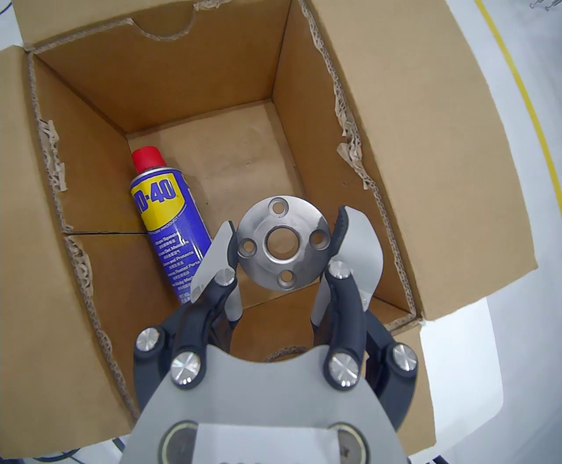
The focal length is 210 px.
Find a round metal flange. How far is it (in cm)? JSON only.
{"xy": [283, 212], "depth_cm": 11.5}
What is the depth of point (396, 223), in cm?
16.3
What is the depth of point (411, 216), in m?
0.162
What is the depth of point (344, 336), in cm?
6.4
